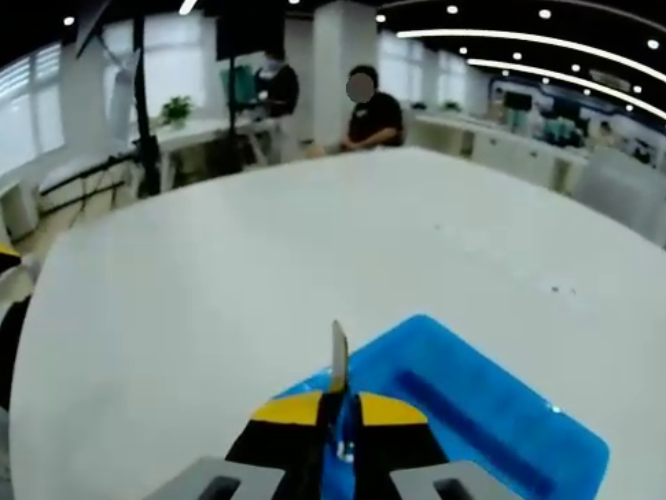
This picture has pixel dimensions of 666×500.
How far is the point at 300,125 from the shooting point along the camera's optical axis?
13.440 ft

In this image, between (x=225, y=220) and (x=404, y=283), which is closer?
(x=404, y=283)

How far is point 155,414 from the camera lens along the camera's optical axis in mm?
165

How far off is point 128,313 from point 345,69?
3788 mm

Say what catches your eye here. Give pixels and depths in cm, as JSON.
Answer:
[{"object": "blue container", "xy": [485, 422], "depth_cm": 15.1}]

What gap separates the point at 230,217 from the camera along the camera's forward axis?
464mm

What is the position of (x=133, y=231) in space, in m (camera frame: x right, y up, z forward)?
(-0.353, 0.033, 0.428)

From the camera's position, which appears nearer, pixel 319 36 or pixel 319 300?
pixel 319 300

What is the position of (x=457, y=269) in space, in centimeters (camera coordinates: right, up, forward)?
(15.4, -2.5, 33.6)

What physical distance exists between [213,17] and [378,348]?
14.824ft

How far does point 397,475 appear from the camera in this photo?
0.05 meters

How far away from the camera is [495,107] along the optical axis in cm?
398.2

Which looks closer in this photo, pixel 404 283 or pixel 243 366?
pixel 243 366

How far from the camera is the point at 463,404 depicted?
166mm

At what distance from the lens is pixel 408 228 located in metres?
0.43

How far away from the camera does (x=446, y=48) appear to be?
4.35 metres

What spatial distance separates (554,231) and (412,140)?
9.103 feet

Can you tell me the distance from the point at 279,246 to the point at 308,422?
0.32 metres
